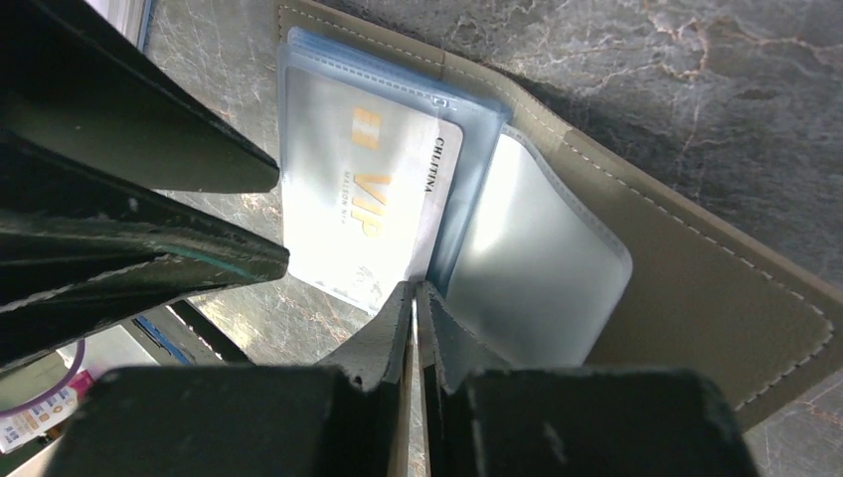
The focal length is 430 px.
The side of the gripper that the taupe card holder at (x=727, y=313) is on is the right.
From the hand's current position, the white credit card at (x=370, y=149) is to the left.
Moving straight along its axis, the tool tip reaches the level of the white credit card at (x=370, y=149) after 18 mm.
